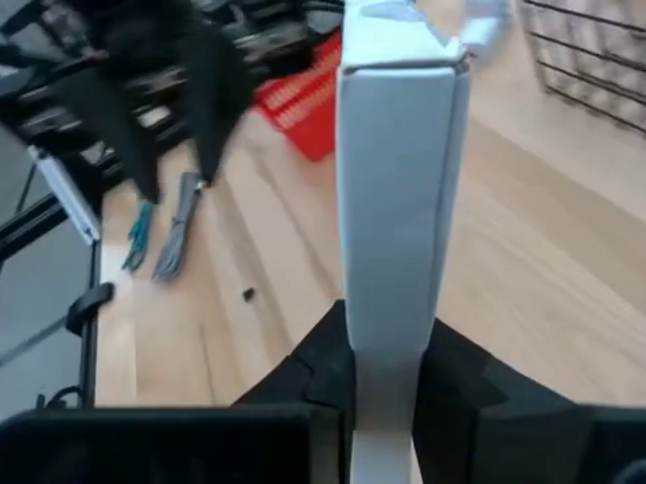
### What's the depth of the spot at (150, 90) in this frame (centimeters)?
Maybe 25.7 cm.

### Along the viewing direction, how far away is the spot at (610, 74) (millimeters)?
I'd estimate 355 mm.

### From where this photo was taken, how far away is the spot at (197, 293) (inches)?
Looks like 16.1 in.

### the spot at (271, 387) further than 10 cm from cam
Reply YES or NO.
NO.

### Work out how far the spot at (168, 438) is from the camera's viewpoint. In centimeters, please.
The camera is 3.6 cm from the spot at (168, 438).

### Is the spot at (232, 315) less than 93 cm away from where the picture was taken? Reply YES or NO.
YES.

